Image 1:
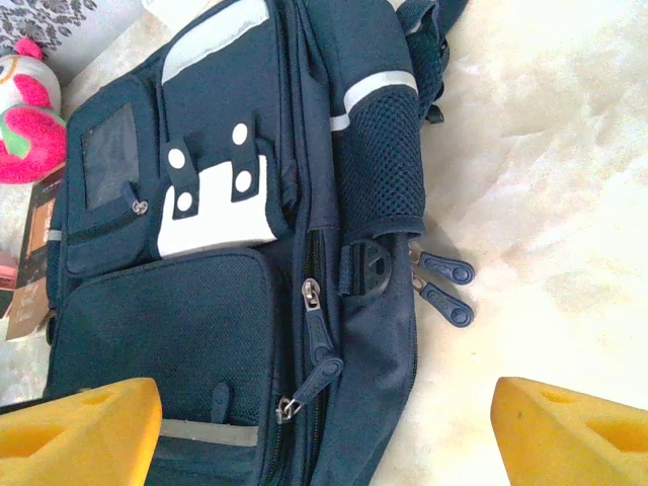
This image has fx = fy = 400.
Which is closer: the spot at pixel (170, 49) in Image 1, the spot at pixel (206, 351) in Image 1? the spot at pixel (206, 351) in Image 1
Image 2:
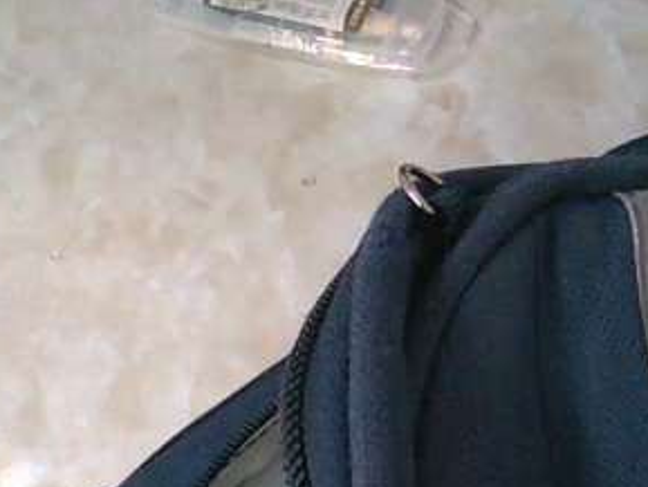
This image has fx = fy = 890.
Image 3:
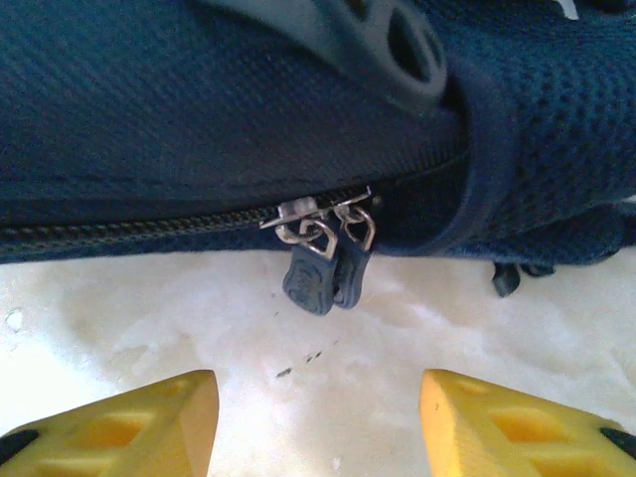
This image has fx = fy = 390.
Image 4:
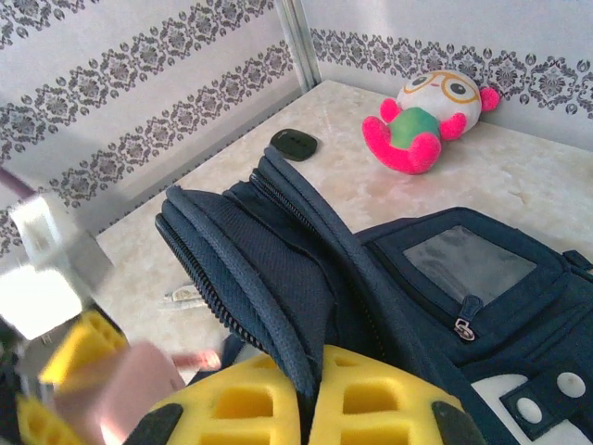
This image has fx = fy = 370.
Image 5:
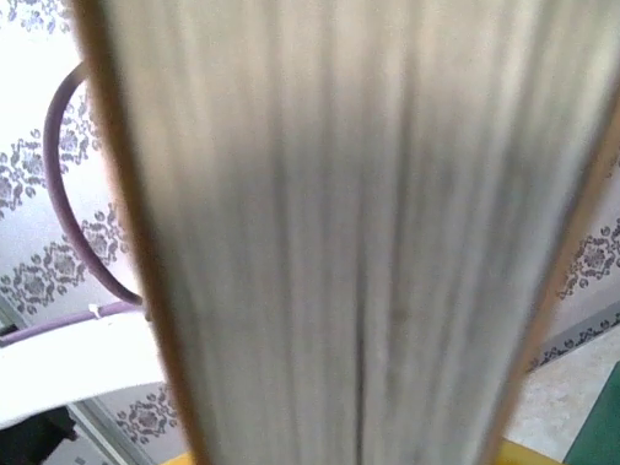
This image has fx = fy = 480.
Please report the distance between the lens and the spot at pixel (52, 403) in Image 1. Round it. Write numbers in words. eight centimetres
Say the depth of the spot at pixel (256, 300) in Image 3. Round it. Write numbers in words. seventeen centimetres
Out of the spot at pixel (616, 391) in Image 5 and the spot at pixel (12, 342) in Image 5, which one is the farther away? the spot at pixel (616, 391) in Image 5
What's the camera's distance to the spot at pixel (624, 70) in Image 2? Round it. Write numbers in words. thirty-seven centimetres
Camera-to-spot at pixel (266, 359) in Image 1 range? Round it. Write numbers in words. twenty-one centimetres
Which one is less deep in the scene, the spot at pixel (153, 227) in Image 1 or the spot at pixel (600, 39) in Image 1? the spot at pixel (600, 39) in Image 1
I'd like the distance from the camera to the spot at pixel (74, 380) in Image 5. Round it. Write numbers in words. thirty-six centimetres
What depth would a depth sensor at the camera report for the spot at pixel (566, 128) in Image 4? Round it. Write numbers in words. forty-eight centimetres
